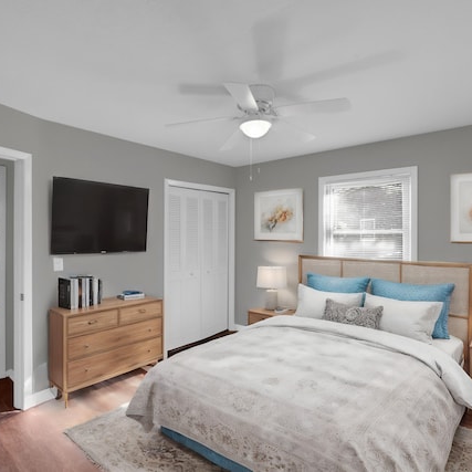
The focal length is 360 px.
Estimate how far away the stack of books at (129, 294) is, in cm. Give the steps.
Endpoints: (117, 295), (145, 295)
Physical size ≈ 28.9 cm
Size in pixels = 145 - 117 = 28 px
Depth = focal length * physical size / size in pixels = 360 * 28.9 / 28 = 371.6 cm
